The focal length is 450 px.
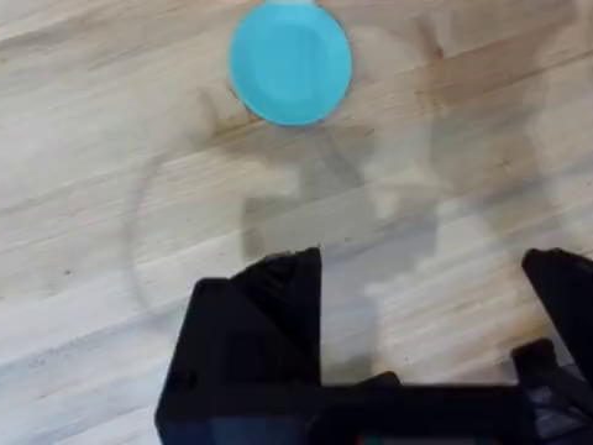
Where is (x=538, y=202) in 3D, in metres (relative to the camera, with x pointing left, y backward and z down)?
(-0.257, -0.466, -0.022)

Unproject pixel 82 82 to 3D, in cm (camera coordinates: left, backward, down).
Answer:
(19.6, -42.6, -12.9)

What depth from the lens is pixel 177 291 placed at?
45.2 cm

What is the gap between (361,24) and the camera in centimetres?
43.5

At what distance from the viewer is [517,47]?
44.7 centimetres

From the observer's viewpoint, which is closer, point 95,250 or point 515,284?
point 95,250

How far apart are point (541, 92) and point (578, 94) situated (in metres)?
0.042

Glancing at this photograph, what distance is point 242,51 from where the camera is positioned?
0.425 meters

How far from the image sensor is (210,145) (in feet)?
1.440

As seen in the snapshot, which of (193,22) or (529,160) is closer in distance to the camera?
(193,22)

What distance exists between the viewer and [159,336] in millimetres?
455

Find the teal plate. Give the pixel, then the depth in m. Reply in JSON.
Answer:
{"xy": [289, 62], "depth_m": 0.431}

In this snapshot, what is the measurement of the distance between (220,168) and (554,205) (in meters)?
0.352

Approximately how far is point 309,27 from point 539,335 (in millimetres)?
405

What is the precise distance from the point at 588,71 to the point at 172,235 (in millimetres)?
458

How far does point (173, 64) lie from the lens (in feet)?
1.408

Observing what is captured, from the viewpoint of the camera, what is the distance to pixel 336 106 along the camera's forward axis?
44.2cm
